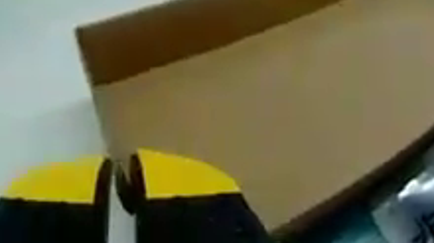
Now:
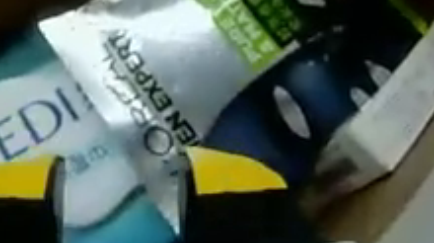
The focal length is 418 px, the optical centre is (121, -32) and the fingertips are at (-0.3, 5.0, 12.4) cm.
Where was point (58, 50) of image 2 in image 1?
[383, 231]
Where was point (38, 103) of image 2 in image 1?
out of view
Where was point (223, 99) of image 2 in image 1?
out of view
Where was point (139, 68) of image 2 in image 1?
out of view
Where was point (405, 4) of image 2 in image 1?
out of view
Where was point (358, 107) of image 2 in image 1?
out of view
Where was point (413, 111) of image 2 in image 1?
out of view
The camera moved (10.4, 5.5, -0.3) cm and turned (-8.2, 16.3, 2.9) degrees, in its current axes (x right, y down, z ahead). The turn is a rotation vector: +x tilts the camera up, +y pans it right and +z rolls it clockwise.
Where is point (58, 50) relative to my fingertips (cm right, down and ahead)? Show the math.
In image 1: (383, 231)
Lens distortion: too large to triangulate
Depth: about 17.2 cm
Right of the camera = (x - centre x) * depth / focal length = (58 - 121) * 17.2 / 418 = -2.6 cm
Down from the camera = (y - centre y) * depth / focal length = (50 - (-32)) * 17.2 / 418 = 3.4 cm
Offset = (right, down, depth) - fingertips = (-2.6, 3.4, 17.2) - (-0.3, 5.0, 12.4) = (-2.3, -1.6, 4.8) cm
Would closing now pinch that exact spot? no
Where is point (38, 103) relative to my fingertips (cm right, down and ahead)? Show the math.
In image 1: out of view, so can't triangulate
Depth: about 16.5 cm
Right of the camera: about -3.5 cm
Down from the camera: about 5.6 cm
Offset = (right, down, depth) - fingertips = (-3.5, 5.6, 16.5) - (-0.3, 5.0, 12.4) = (-3.2, 0.6, 4.1) cm
Would closing now pinch that exact spot? no
